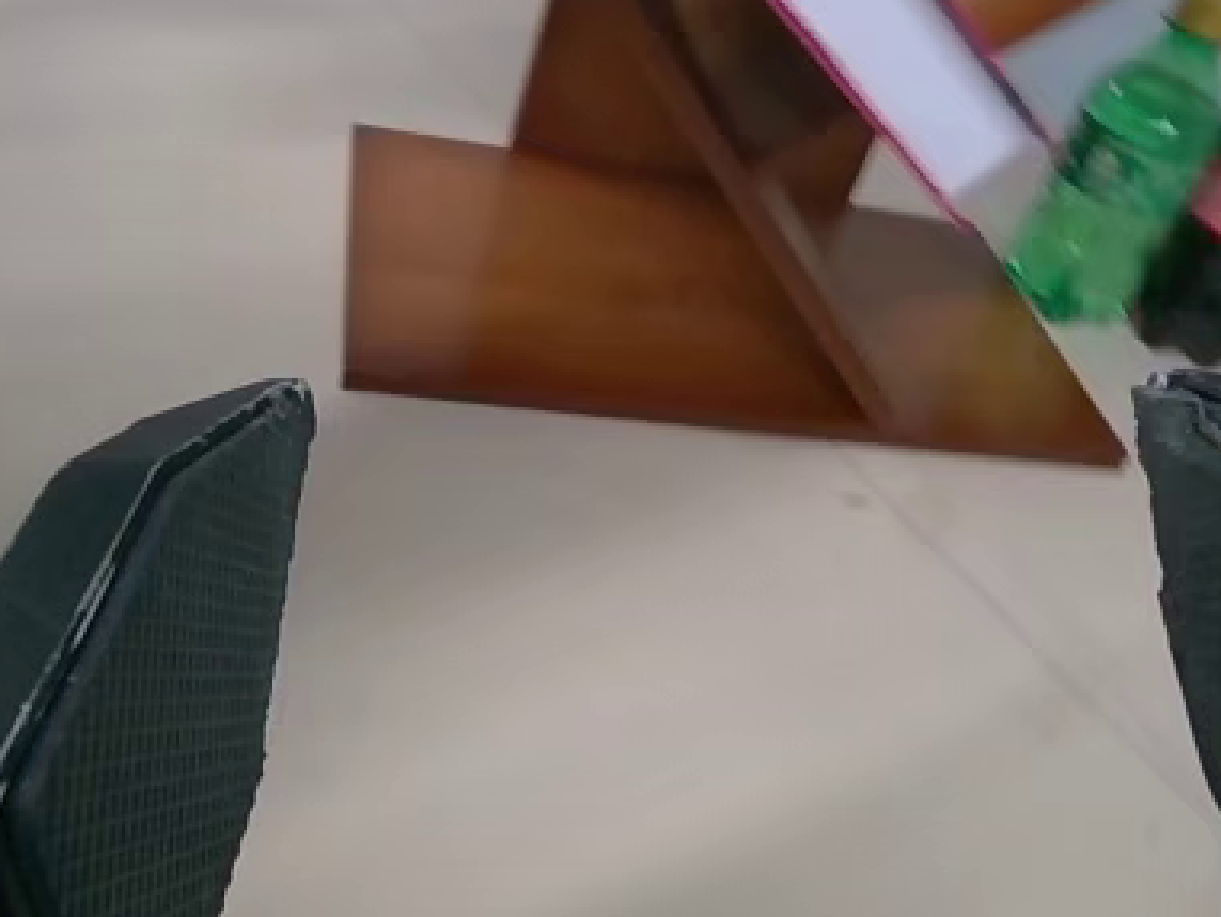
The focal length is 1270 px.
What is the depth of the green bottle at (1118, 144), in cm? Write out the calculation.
Actual size ≈ 5.2 cm
Edges: (1076, 122), (1189, 183)
Apparent size = √((1189 - 1076)² + (183 - 122)²) = 128 px
Depth = focal length × actual size / apparent size = 1270 × 5.2 / 128 = 51.6 cm
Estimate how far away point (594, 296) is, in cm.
45.5
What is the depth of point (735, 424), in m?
0.425
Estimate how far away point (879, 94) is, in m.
0.296
